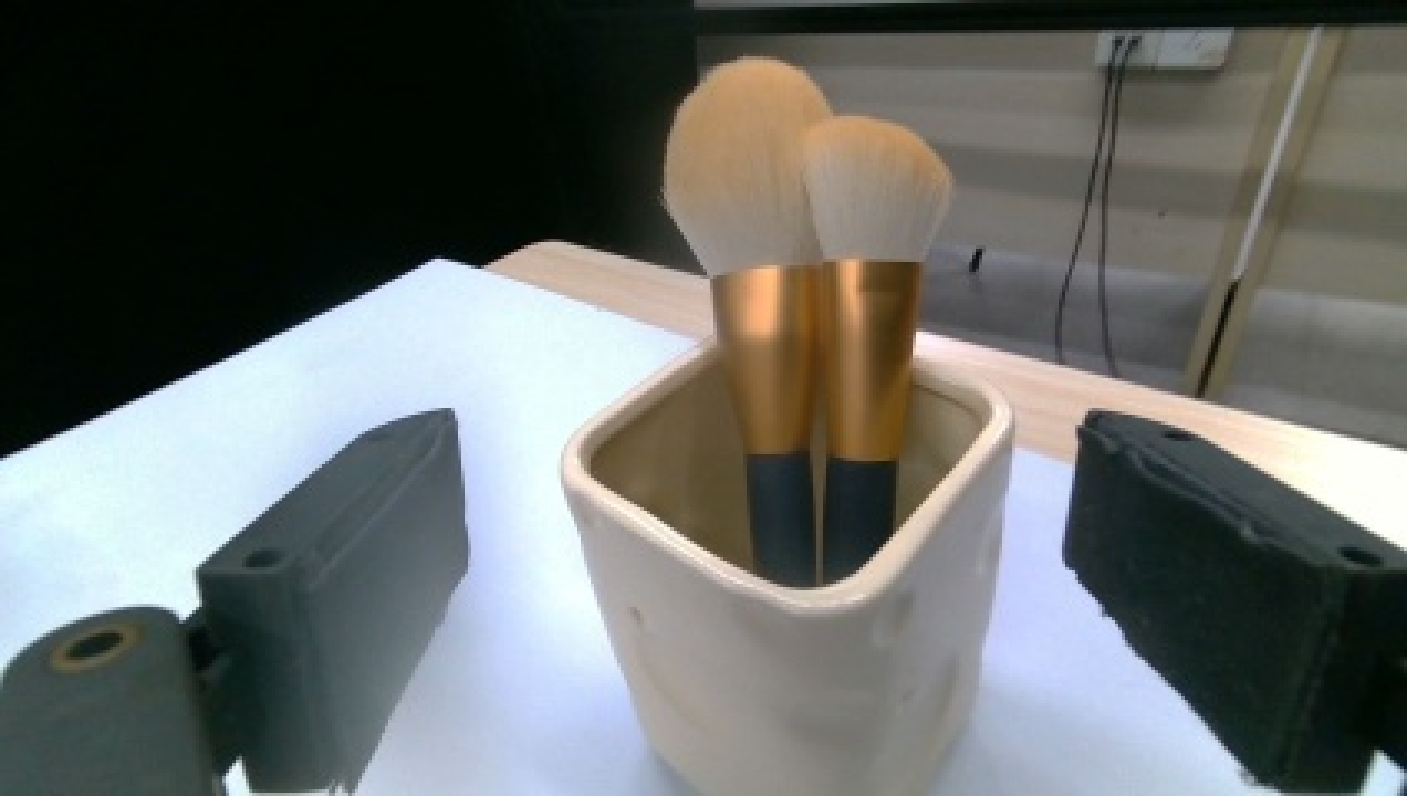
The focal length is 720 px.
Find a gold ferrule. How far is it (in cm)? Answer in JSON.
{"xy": [867, 286], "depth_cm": 16.1}
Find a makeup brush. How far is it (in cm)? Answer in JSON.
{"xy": [735, 187], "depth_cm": 16.8}
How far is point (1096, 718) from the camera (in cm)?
20.5
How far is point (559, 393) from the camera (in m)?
0.39
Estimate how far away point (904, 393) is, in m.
0.17
